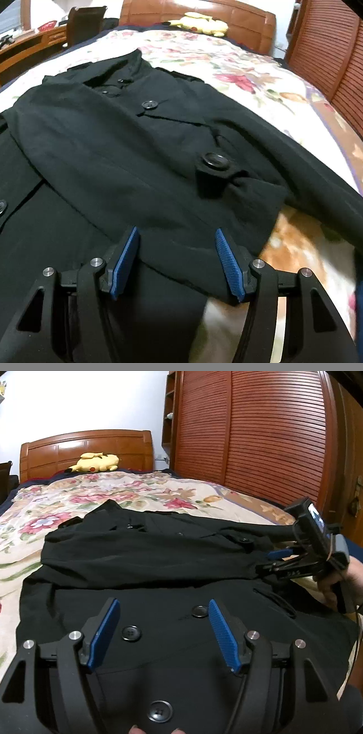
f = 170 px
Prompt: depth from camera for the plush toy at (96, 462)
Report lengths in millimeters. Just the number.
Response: 1211

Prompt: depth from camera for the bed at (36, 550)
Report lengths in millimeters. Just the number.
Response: 304

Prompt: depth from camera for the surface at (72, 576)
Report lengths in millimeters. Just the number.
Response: 224

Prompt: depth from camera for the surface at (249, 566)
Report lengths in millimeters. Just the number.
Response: 306

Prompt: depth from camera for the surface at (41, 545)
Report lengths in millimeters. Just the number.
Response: 327

